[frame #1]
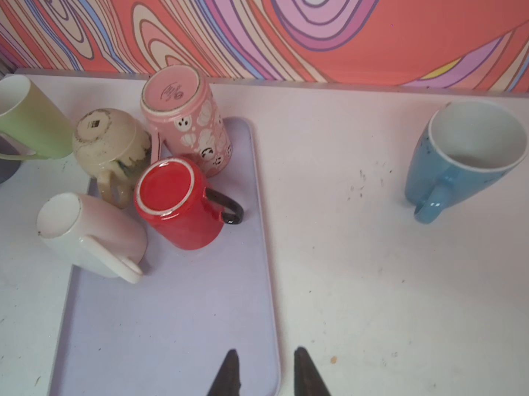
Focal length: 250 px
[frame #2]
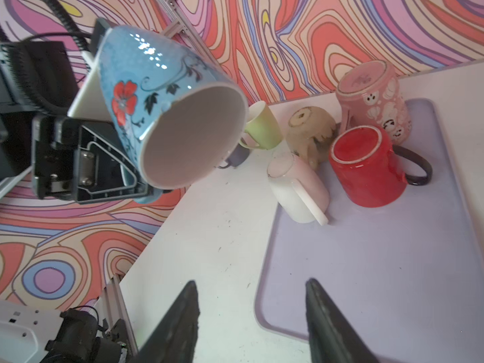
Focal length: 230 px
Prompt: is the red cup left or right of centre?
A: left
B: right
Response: B

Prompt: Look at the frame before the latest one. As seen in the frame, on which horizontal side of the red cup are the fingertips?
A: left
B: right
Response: B

